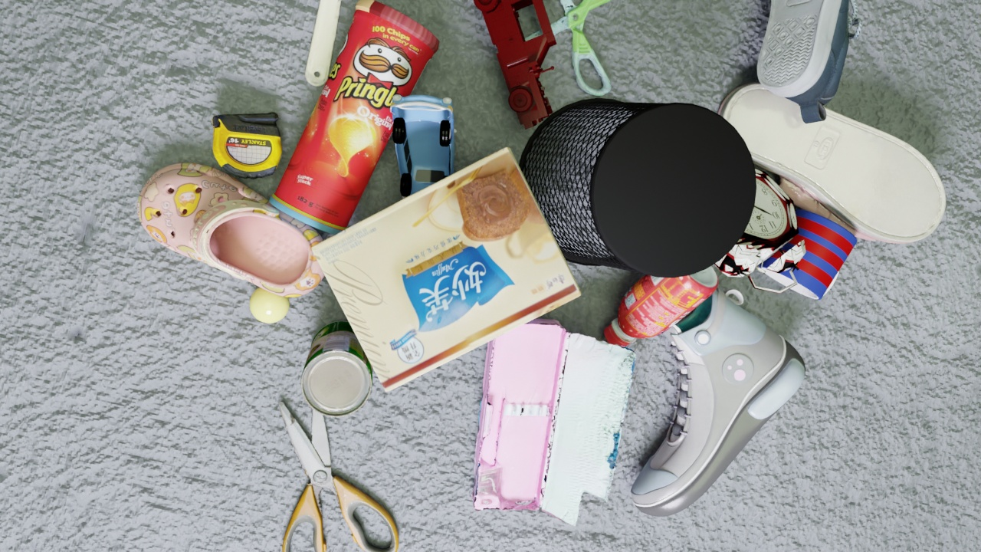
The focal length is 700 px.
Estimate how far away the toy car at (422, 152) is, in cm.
68.6
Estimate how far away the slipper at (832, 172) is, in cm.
79.0
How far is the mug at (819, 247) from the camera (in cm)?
80.6
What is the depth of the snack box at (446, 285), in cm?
66.3
